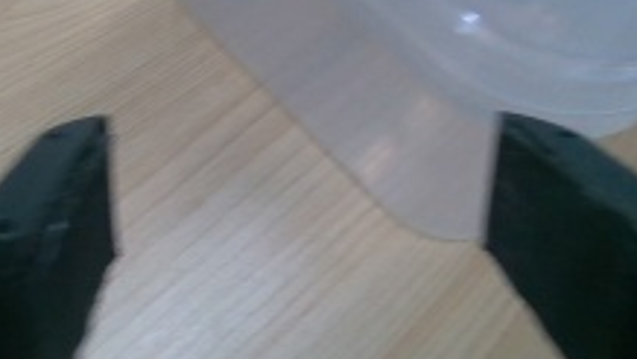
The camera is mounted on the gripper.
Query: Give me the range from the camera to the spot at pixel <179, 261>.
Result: ~215 mm
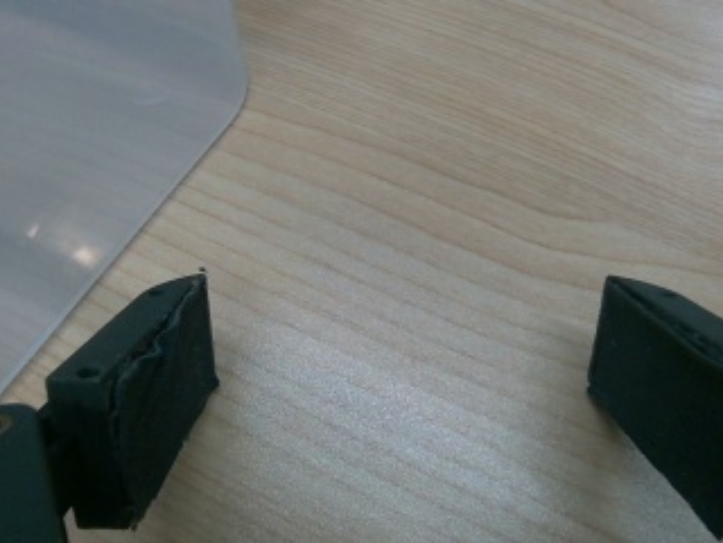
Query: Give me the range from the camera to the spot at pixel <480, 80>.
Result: ~147 mm
